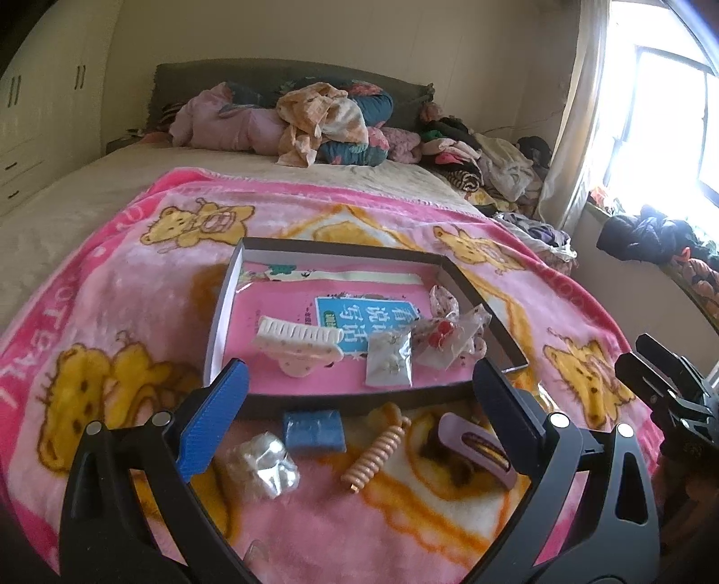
viewer distance to the comb clip @ (298,344): 21 cm
depth to the tray @ (355,394): 18 cm
closer one (the spot at (421,68), the spot at (442,264)): the spot at (442,264)
3D dist the comb clip @ (298,344) to the tray @ (355,394): 6 cm
